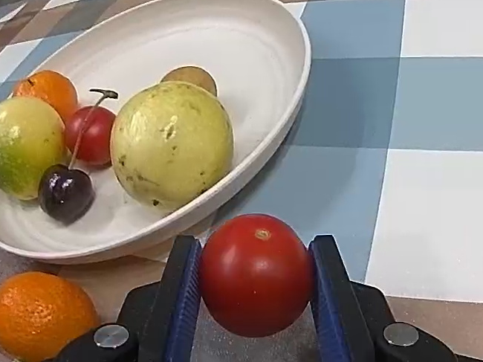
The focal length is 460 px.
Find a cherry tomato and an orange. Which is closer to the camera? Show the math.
Cherry tomato: pixel (253, 267), depth ≈ 10.4 cm
Orange: pixel (35, 311), depth ≈ 15.4 cm
Depths: 10.4 < 15.4
Closer to the camera: cherry tomato
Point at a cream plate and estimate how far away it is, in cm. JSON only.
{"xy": [241, 35], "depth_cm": 31.0}
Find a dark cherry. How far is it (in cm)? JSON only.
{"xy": [64, 193], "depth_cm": 22.2}
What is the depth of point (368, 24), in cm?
29.2
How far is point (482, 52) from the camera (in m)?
0.241
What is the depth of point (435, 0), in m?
0.292
